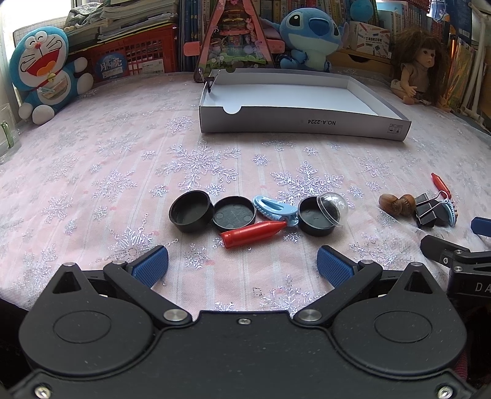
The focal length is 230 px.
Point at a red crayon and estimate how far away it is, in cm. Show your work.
Position in the image: (253, 235)
Edges: (223, 241), (287, 223)
Size in the image = √((287 − 223)² + (241 − 223)²) = 66 px
Real size ≈ 4.7 cm
Distance = focal length × real size / size in the image = 230 × 4.7 / 66 = 16.4 cm
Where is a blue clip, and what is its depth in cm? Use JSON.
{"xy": [274, 209], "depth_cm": 17.3}
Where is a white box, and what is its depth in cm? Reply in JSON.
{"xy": [303, 123], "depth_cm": 26.4}
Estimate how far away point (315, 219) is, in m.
0.170
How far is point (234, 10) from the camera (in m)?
0.371
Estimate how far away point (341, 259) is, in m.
0.111
